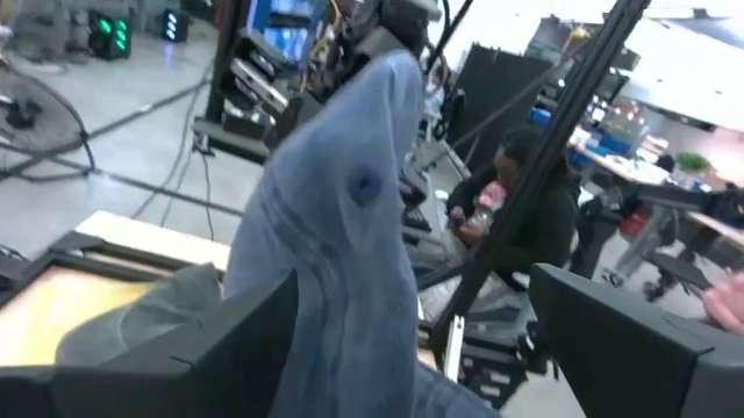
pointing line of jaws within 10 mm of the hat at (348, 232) No.
